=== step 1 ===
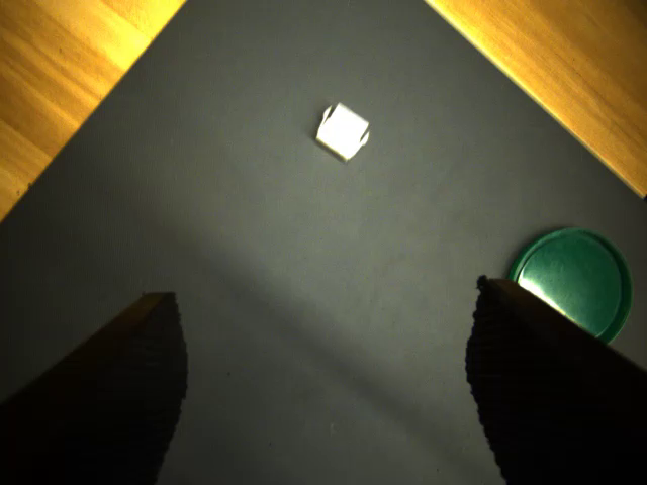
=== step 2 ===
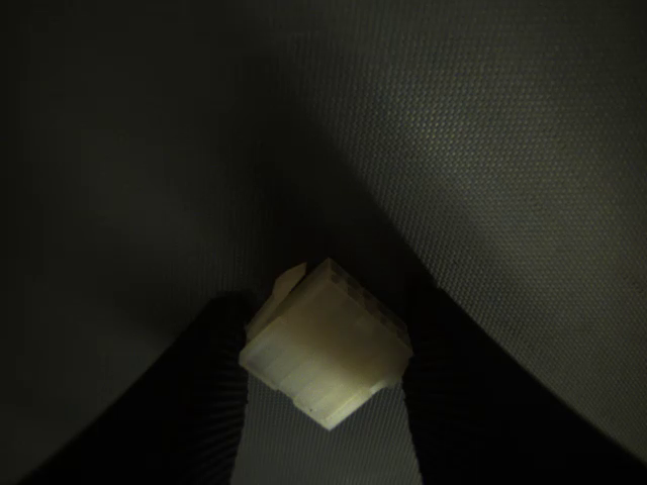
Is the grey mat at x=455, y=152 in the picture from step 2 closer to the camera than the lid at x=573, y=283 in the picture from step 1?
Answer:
yes
